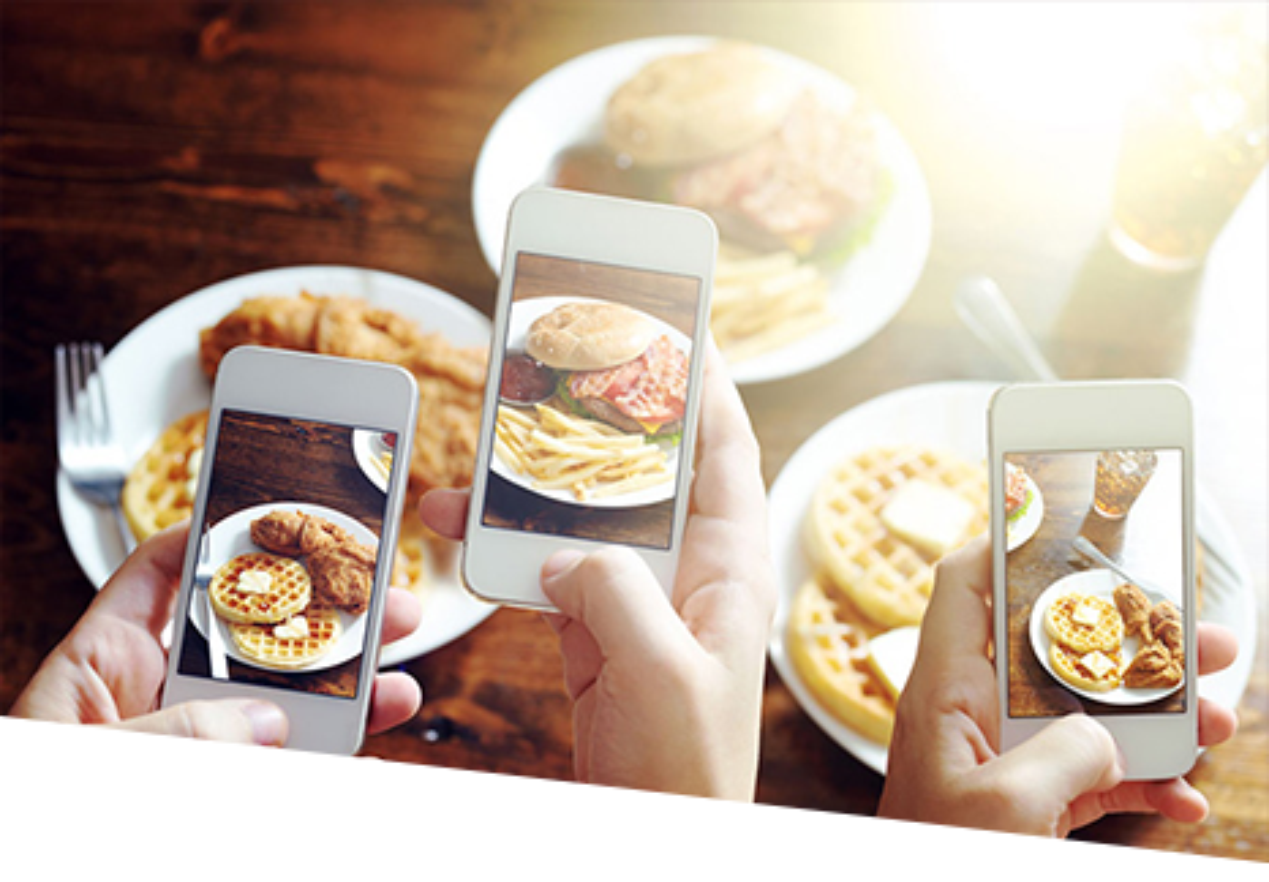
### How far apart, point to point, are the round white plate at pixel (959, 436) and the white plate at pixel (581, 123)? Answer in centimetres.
29.3 cm.

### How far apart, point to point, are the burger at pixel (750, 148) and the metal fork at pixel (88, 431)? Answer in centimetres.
40.3 cm.

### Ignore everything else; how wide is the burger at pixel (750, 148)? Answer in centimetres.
10.6 cm.

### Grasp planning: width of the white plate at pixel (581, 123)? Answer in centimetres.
25.8 cm.

